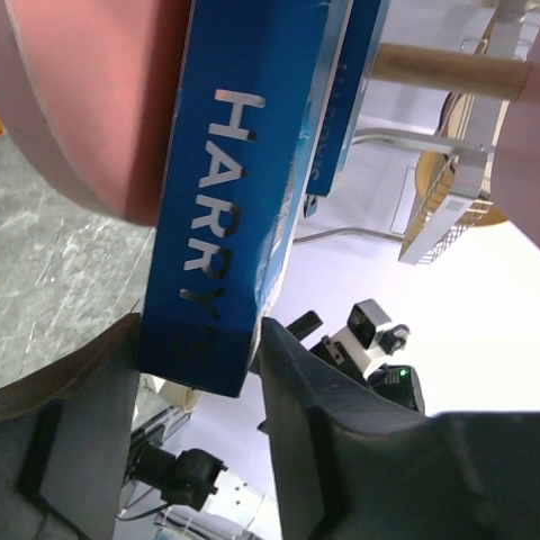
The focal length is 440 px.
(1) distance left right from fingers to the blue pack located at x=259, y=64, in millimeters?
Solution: 15 millimeters right, roughly.
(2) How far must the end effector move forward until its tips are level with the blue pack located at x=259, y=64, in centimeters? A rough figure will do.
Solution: 3 centimeters in the pointing direction.
